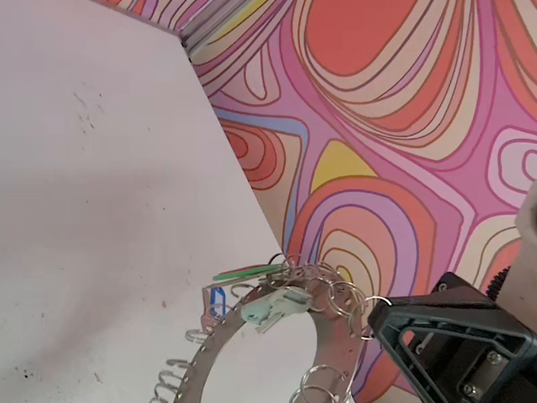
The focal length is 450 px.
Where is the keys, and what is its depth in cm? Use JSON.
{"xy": [267, 309], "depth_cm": 26.8}
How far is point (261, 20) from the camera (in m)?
0.790
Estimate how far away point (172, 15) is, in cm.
77.3
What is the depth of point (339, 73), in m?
0.743
